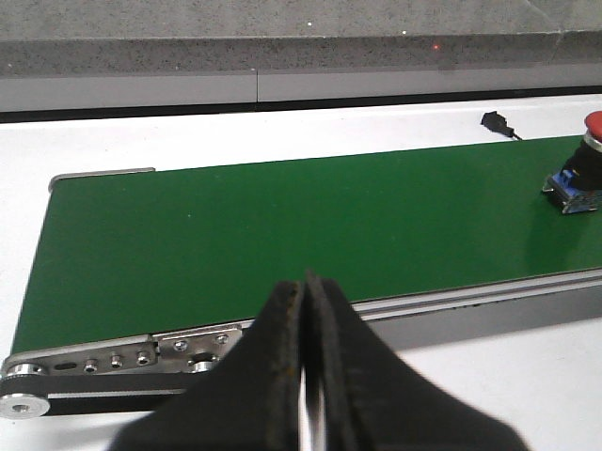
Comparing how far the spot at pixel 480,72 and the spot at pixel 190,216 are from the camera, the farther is the spot at pixel 480,72.
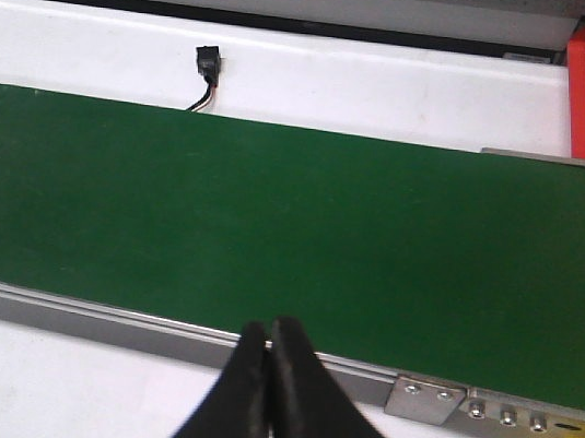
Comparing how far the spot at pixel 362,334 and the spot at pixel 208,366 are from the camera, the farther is the spot at pixel 208,366.
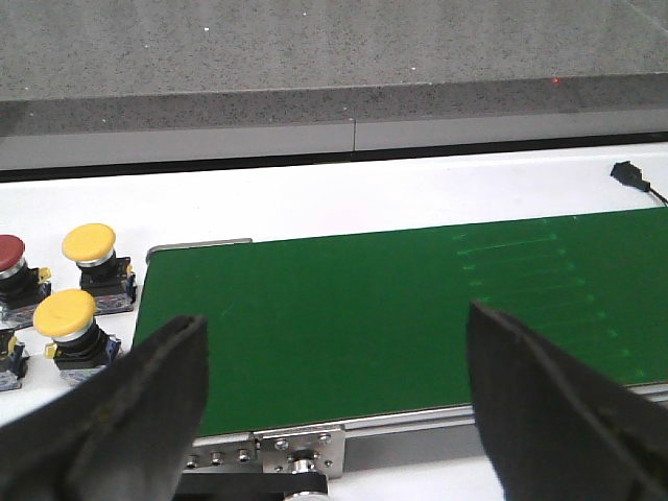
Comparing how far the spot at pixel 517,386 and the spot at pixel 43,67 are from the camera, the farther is the spot at pixel 43,67.
